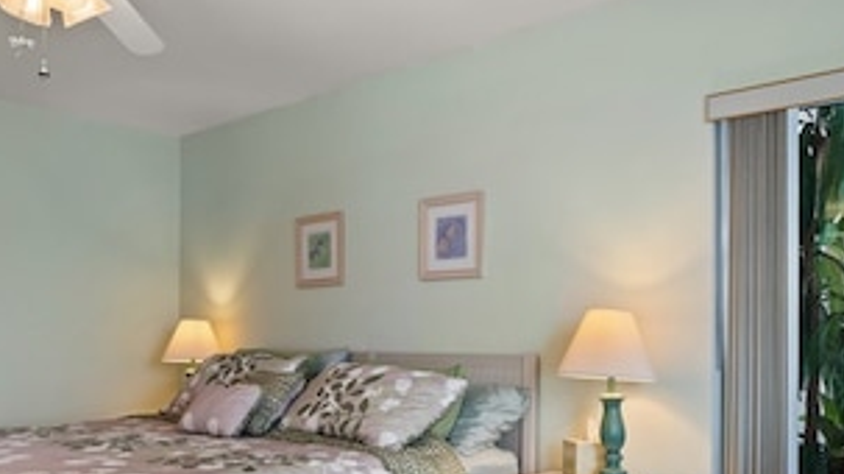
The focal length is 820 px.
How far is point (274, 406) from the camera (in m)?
3.486
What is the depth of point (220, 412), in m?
3.451
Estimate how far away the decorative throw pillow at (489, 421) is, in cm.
316.6
